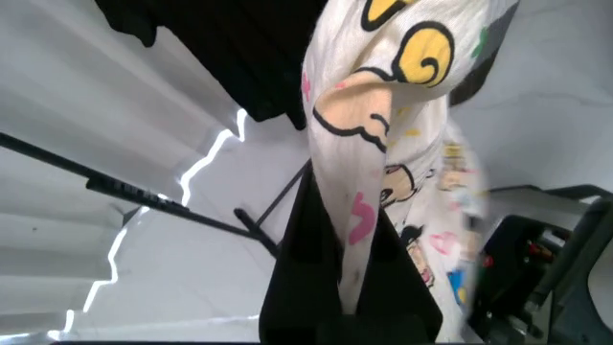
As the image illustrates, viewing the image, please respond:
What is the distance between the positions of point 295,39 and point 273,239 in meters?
0.803

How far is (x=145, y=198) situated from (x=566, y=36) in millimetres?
1470

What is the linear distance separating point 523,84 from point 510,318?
2.675ft

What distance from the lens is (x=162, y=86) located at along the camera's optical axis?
3.952ft

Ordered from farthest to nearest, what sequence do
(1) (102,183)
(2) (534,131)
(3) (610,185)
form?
(2) (534,131), (3) (610,185), (1) (102,183)

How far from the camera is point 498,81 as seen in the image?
3.704 ft

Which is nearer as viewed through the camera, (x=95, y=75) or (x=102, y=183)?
(x=102, y=183)

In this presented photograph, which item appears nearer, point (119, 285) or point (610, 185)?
point (610, 185)

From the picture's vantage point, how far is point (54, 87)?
0.963 metres

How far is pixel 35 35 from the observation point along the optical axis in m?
0.861

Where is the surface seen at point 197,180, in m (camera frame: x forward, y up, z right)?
(1.498, -0.029, -0.517)

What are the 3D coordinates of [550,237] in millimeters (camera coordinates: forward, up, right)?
(733, -149, 584)

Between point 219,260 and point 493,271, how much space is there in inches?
39.13

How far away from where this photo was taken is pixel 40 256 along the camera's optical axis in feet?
4.202

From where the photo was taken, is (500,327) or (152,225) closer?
(500,327)

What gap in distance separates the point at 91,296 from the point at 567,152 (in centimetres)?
202.9

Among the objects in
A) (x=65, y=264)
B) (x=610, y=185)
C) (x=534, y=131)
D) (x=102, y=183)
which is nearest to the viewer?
(x=102, y=183)

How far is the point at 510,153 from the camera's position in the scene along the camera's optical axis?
1037mm

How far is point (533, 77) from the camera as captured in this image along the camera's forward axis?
3.580 feet

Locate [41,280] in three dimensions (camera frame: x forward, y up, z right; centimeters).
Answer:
(128.3, -44.1, -110.2)

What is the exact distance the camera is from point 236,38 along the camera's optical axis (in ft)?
2.243

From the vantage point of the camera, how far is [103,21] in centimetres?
94.5

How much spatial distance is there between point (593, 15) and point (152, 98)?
5.390ft
